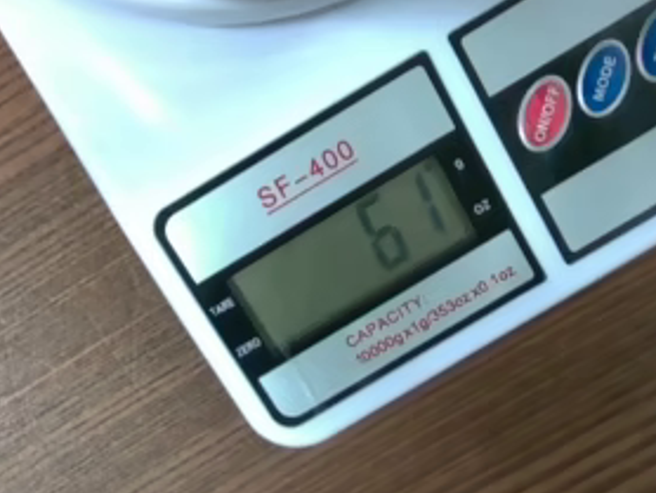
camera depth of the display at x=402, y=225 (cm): 16.4
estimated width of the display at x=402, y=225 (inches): 0.8
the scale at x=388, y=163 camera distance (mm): 161
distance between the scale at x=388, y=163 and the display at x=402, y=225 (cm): 1.3
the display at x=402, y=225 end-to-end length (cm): 5.0
